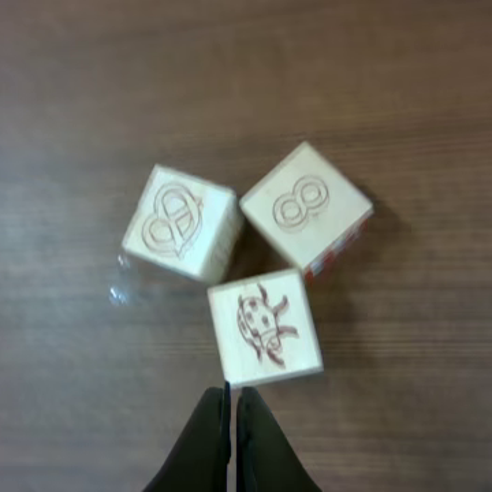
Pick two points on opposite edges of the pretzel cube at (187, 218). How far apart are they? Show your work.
True size ~ 3.0 cm
Edges: (170, 268), (201, 181)
Apparent size = sqrt((201 - 170)**2 + (268 - 181)**2) = 92 px
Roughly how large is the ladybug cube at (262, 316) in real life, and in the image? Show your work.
True size ~ 3.1 cm
Edges: (254, 278), (275, 380)
Apparent size = sqrt((275 - 254)**2 + (380 - 278)**2) = 104 px
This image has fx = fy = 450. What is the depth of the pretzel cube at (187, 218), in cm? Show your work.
Depth = focal length * true size / apparent size = 450 * 3.0 / 92 = 14.7 cm
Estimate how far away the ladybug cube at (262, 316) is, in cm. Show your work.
Depth = focal length * true size / apparent size = 450 * 3.1 / 104 = 13.4 cm
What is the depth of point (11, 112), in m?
0.201
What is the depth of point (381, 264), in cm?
16.0
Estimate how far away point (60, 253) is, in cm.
18.3
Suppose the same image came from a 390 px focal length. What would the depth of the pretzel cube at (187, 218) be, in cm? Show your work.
Depth = focal length * true size / apparent size = 390 * 3.0 / 92 = 12.7 cm
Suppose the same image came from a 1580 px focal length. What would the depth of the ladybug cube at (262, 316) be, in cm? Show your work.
Depth = focal length * true size / apparent size = 1580 * 3.1 / 104 = 47.1 cm
